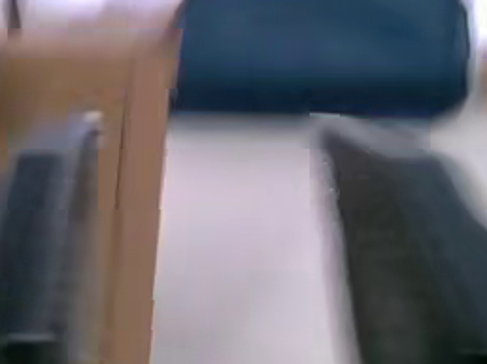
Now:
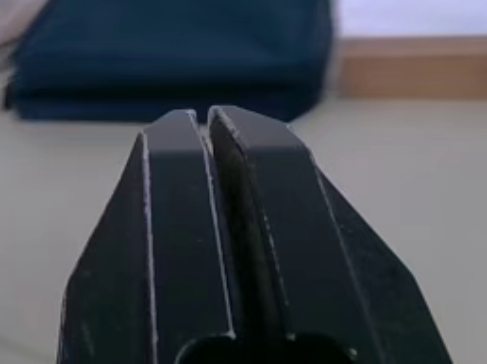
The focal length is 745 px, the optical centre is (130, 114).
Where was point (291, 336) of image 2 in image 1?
on the gripper
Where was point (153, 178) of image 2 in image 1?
on the gripper
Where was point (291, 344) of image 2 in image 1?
on the gripper
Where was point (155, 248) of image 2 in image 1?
on the gripper
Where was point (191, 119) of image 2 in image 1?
on the gripper
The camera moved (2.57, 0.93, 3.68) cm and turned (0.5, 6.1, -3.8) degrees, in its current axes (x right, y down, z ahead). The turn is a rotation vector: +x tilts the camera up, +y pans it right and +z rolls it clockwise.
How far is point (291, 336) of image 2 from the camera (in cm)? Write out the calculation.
In image 1: it moves with the camera, so can't triangulate
Estimated depth ≈ 5.9 cm
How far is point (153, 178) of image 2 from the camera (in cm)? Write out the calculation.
In image 1: it moves with the camera, so can't triangulate
Estimated depth ≈ 7.6 cm
